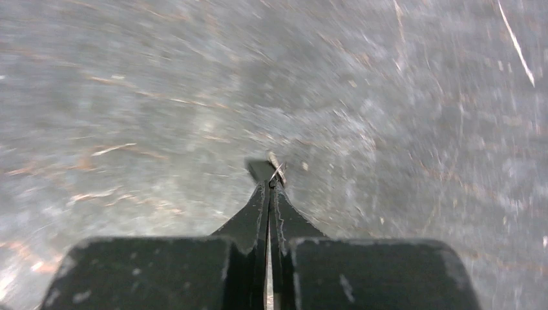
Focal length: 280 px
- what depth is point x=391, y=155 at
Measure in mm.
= 216
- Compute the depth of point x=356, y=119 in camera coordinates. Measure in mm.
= 218
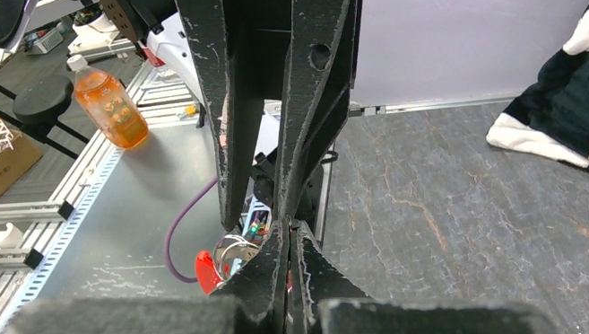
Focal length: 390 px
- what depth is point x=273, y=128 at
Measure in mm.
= 495
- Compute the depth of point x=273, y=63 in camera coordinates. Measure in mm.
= 185
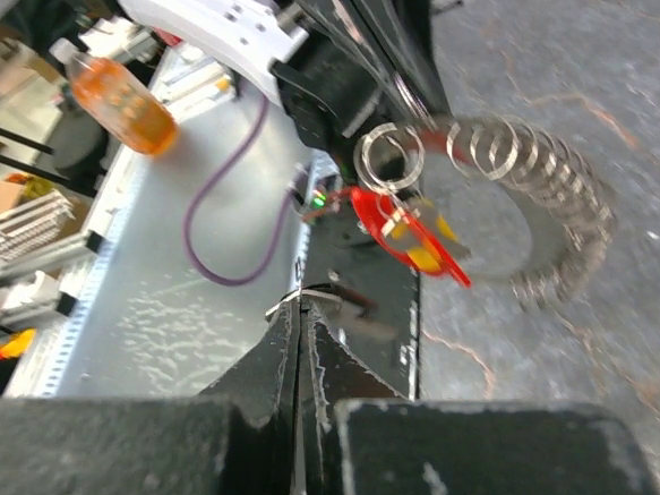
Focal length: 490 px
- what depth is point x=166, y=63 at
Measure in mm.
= 1027
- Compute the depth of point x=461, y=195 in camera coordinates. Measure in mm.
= 432
